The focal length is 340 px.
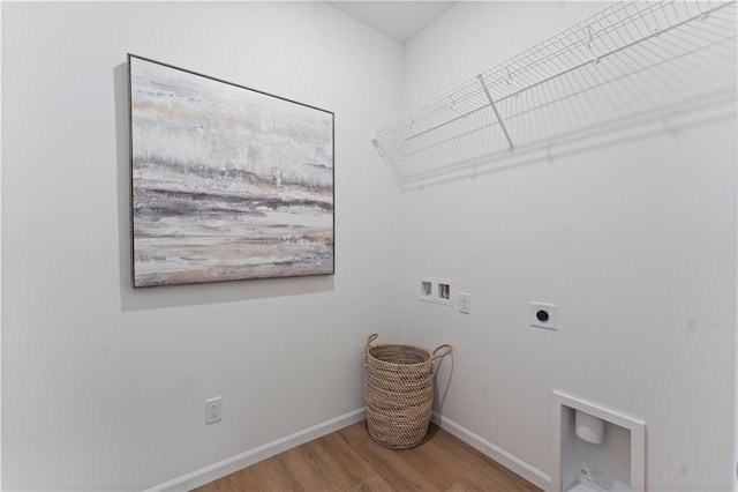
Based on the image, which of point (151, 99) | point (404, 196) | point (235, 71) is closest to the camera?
point (151, 99)

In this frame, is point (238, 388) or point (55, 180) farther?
point (238, 388)

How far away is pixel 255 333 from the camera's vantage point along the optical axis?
5.48ft

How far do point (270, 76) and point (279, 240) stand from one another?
832 mm

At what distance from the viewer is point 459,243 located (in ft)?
6.17

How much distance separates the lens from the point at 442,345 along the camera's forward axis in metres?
1.94

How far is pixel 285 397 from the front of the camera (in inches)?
69.7

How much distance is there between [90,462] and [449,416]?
5.55ft

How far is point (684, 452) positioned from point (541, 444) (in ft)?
1.66

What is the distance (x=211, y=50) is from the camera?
5.03ft

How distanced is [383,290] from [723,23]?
1.82m

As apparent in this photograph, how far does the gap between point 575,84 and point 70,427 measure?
2.42m

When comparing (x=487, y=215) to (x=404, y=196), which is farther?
(x=404, y=196)

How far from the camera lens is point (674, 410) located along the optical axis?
3.80ft

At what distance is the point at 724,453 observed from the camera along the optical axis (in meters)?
1.07

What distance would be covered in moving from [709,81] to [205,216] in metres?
1.91

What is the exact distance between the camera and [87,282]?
1.27m

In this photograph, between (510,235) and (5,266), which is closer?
(5,266)

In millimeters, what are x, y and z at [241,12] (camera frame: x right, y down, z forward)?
(-612, -1122, 1613)

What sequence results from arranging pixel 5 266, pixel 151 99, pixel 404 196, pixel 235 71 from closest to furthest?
pixel 5 266
pixel 151 99
pixel 235 71
pixel 404 196

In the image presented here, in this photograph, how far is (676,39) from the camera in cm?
115

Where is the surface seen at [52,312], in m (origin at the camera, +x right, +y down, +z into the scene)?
(-1.15, 0.24, 1.21)

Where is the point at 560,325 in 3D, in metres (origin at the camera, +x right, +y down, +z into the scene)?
(0.83, 0.34, 1.45)
